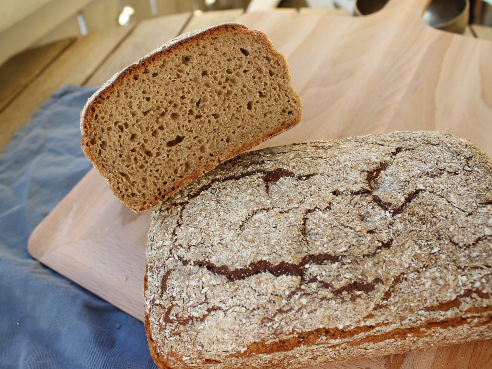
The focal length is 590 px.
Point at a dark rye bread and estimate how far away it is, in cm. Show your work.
Position in the image: (186, 112)
Opposite edges: (92, 161), (285, 59)
Span in the image = √((285 - 92)² + (161 - 59)²) = 218 px
True span ≈ 10.5 cm
Distance from the camera = focal length · true span / span in the image = 590 · 10.5 / 218 = 28.4 cm
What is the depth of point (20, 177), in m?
0.401
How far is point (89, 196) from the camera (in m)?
0.359
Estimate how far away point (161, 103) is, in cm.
27.7
